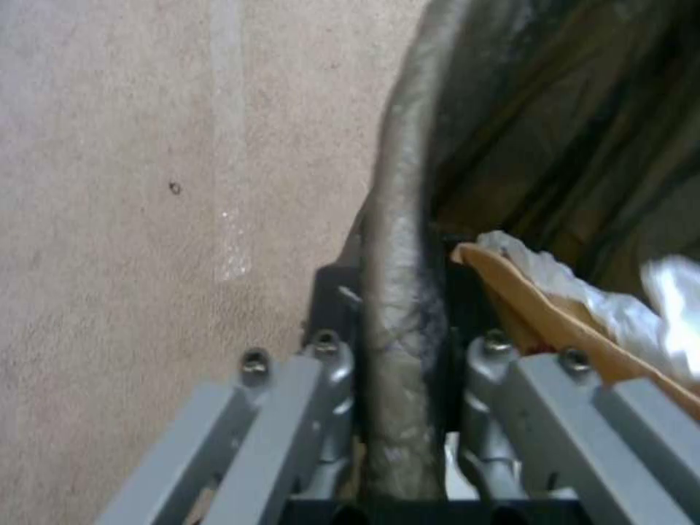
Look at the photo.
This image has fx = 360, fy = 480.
Quick one: depth of the spot at pixel (76, 280) in metres? Just the number. Answer: 0.431
Is it the case that the spot at pixel (44, 59) is closer to the camera than the spot at pixel (48, 491)? Answer: No.
At what distance from the camera does the spot at pixel (284, 302) appear in metres? Just the number. Answer: 0.402
Estimate depth: the spot at pixel (109, 85). In metres, please. Just the number. Answer: 0.509
